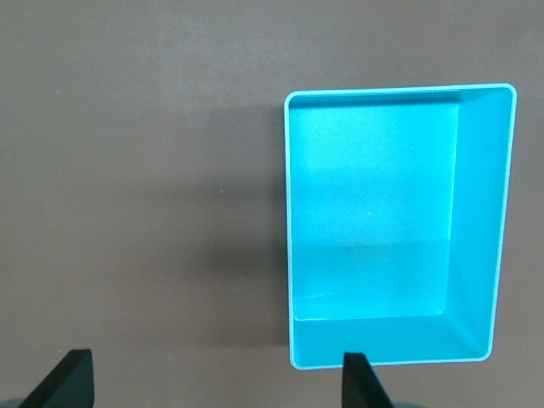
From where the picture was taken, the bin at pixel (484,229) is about 51 cm away.
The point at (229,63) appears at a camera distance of 52 cm.
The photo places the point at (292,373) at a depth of 62 cm.
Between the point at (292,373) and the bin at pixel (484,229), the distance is 33 cm.
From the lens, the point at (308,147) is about 55 cm away.
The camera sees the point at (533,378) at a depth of 64 cm.
